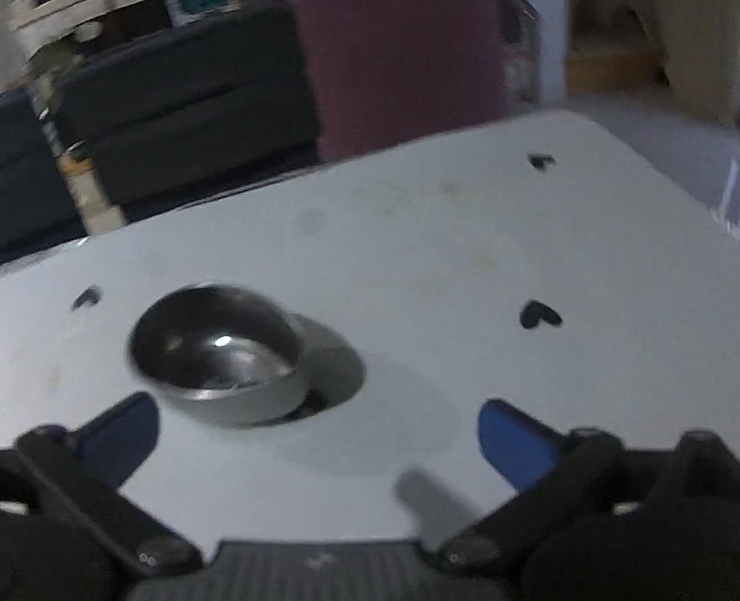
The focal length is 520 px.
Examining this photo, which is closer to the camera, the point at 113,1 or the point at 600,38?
the point at 113,1

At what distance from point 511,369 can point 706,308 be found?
0.15 metres

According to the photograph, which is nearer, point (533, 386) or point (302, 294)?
point (533, 386)

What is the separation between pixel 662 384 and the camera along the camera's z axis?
10.67 inches

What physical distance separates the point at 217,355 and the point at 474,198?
23.9 cm

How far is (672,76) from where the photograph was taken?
2039 millimetres

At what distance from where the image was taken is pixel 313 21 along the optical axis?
1403 millimetres

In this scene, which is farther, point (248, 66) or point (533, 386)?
point (248, 66)

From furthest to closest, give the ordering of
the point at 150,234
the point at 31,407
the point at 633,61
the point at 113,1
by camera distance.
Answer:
the point at 633,61, the point at 113,1, the point at 150,234, the point at 31,407

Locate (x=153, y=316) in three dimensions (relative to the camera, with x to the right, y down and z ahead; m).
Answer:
(-0.126, 0.010, 0.285)

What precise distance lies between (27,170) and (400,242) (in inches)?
24.76

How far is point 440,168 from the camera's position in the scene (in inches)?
17.72

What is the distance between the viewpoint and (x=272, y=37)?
2.185 ft

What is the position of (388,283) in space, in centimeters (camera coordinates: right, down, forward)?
(1.3, -1.2, 35.6)

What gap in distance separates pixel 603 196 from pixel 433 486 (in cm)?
28.7

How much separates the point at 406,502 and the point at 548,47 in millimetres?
2143

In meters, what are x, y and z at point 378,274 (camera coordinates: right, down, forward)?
(0.006, -0.018, 0.363)

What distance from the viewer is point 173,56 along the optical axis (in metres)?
0.63

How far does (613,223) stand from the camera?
0.38 meters

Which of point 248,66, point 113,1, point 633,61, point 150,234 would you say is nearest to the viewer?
point 150,234

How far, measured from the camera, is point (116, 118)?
0.65m

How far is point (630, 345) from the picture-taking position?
29.4cm

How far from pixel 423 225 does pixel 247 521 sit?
0.25 metres
